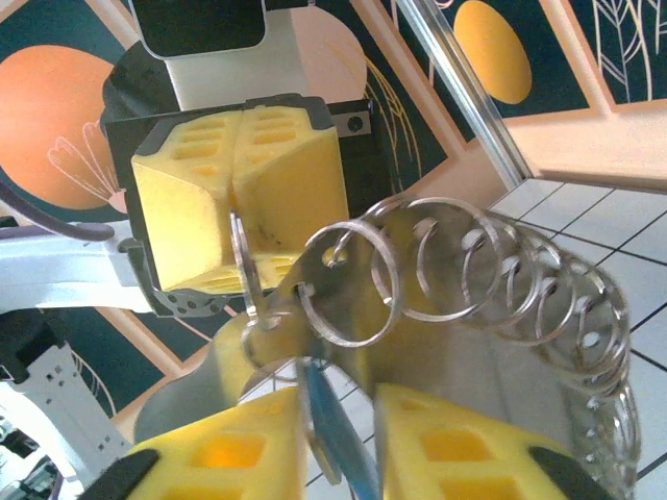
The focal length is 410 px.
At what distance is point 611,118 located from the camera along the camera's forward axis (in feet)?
1.723

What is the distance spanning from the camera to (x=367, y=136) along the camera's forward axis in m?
0.166

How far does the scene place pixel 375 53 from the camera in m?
0.726

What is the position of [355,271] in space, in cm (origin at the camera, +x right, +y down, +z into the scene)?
(0.5, 0.4, 9.4)

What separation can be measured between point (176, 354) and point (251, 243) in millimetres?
807

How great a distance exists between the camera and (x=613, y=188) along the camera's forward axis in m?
0.571

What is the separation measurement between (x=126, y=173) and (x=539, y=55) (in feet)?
1.979

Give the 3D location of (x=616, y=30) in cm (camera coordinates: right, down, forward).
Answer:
(30.6, -24.1, 44.0)

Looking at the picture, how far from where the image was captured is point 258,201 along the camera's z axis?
8.1 centimetres

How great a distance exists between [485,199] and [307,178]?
31.42 inches

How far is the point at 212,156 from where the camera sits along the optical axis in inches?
3.91

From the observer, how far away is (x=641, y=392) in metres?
0.332

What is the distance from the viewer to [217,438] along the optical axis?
0.070 meters

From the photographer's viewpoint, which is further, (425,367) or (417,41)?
(417,41)

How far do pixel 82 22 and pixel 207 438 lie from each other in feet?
2.602

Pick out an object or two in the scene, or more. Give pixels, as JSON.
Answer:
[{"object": "blue key", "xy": [331, 417]}]

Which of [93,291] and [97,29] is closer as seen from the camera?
[93,291]
